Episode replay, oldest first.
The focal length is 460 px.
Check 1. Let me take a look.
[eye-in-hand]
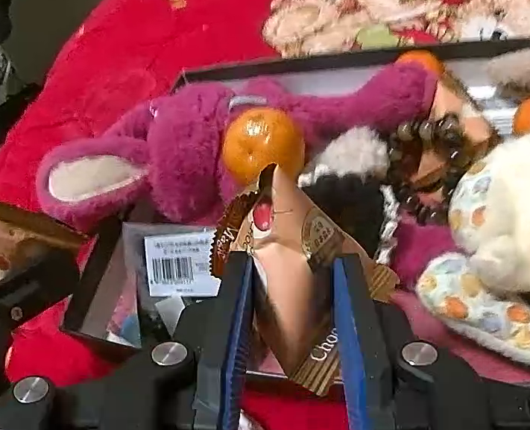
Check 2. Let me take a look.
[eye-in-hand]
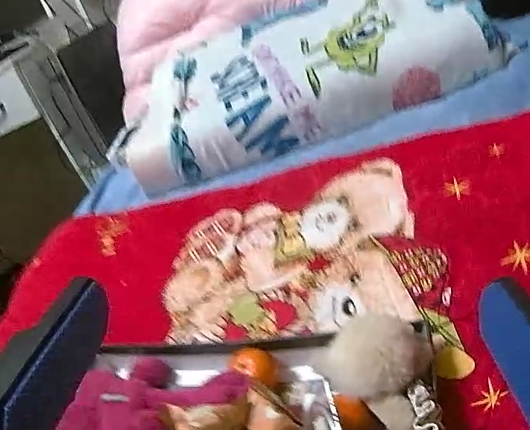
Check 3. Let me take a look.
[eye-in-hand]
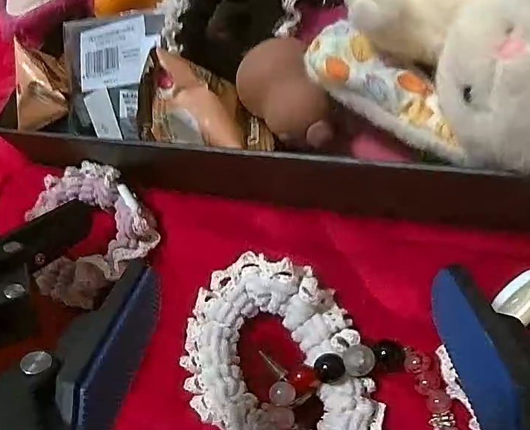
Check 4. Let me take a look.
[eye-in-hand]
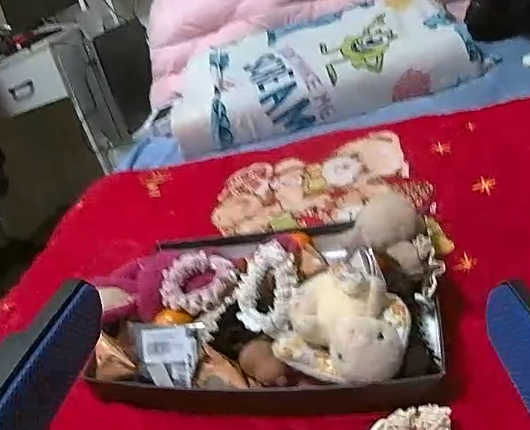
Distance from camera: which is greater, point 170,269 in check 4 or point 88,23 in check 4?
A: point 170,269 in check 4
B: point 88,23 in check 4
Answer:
B
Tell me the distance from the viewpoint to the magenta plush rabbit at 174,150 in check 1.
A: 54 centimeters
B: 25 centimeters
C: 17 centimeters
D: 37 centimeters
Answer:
B
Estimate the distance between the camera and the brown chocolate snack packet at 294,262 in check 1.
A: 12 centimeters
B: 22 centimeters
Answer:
A
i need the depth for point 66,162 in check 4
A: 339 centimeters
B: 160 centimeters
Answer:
B
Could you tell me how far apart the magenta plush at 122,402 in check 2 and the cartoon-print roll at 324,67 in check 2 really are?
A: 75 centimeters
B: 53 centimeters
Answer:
B
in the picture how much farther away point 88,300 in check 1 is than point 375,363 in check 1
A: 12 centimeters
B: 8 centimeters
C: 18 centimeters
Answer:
C
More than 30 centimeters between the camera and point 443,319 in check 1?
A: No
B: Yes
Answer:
A
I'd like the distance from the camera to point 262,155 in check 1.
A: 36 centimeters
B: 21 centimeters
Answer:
B
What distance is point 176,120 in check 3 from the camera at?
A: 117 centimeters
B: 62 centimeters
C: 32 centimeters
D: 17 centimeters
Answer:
D
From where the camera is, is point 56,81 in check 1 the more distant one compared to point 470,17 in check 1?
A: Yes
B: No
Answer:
A
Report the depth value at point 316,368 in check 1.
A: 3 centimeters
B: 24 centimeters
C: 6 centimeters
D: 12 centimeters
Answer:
D
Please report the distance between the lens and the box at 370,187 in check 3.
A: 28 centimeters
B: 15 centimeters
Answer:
B
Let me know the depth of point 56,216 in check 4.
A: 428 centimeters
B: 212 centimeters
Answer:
B
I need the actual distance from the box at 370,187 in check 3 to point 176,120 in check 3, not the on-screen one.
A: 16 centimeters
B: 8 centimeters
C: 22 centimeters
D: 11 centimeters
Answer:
B
